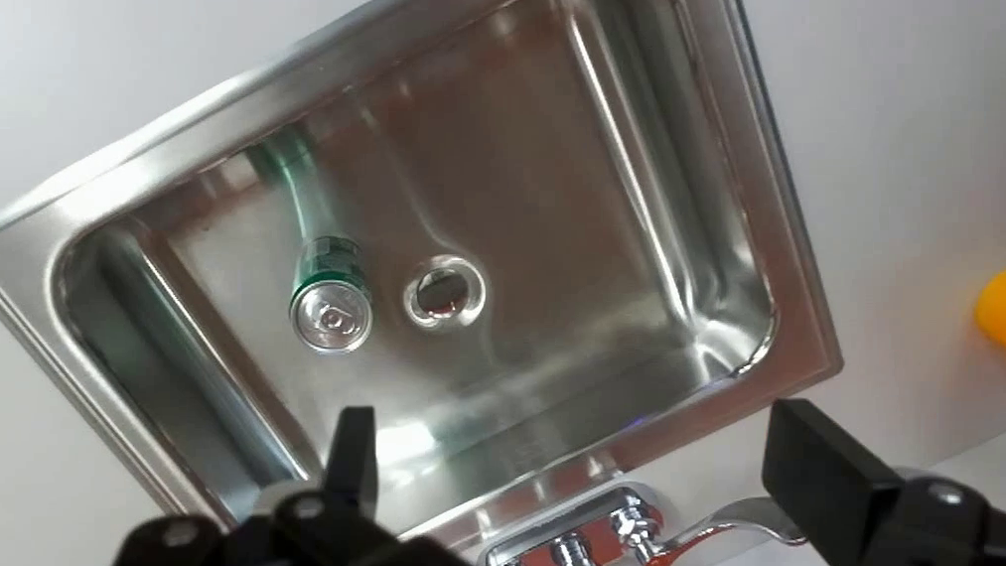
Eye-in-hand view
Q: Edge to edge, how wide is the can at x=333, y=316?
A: Side to side, the width of the can at x=333, y=316 is about 50 millimeters.
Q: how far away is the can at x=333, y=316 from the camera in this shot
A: Looking through the camera, the can at x=333, y=316 is about 483 millimeters away.
